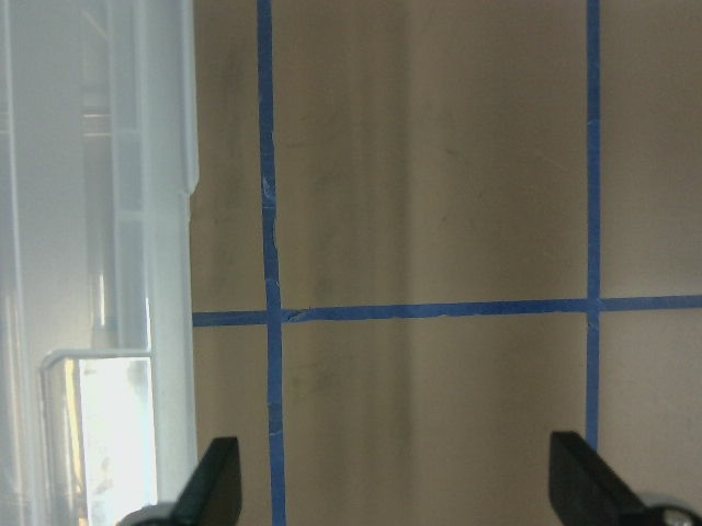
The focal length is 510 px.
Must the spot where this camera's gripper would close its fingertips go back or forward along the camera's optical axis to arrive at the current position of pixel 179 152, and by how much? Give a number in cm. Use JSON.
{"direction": "forward", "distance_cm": 3.3}

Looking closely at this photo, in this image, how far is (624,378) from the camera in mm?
390

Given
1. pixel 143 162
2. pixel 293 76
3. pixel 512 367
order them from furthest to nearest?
pixel 512 367, pixel 293 76, pixel 143 162

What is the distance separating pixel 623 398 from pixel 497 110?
0.241m

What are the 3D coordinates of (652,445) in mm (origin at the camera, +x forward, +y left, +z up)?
(395, -230, -146)

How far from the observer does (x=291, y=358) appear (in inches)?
14.42

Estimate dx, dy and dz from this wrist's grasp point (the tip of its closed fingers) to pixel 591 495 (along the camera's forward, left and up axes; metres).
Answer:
(-0.040, -0.045, 0.004)

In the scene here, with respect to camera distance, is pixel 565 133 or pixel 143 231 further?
pixel 565 133

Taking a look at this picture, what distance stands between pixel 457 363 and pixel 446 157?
15.2 centimetres

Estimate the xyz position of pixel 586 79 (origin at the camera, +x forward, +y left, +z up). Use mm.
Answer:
(373, -169, 133)

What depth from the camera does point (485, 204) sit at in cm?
37.3

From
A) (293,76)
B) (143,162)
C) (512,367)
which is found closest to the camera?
(143,162)

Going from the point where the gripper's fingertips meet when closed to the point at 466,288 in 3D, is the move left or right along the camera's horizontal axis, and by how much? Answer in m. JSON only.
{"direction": "right", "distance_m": 0.070}

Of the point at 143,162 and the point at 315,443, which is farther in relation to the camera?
the point at 315,443

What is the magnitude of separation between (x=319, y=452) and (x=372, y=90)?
265mm

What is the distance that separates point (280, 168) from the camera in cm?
35.8

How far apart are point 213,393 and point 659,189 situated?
365mm

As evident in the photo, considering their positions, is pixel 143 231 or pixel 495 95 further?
pixel 495 95

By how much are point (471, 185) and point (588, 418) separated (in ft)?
0.658

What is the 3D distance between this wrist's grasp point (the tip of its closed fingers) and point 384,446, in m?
0.231

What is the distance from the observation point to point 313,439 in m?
0.371

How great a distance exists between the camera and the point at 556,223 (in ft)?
1.241

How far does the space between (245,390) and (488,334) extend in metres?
0.183

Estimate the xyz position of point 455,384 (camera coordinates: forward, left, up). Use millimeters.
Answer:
(378, -73, -93)

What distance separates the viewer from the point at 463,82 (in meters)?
0.366

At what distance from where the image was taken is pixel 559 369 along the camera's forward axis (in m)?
0.385

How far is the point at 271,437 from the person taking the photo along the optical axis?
368 millimetres
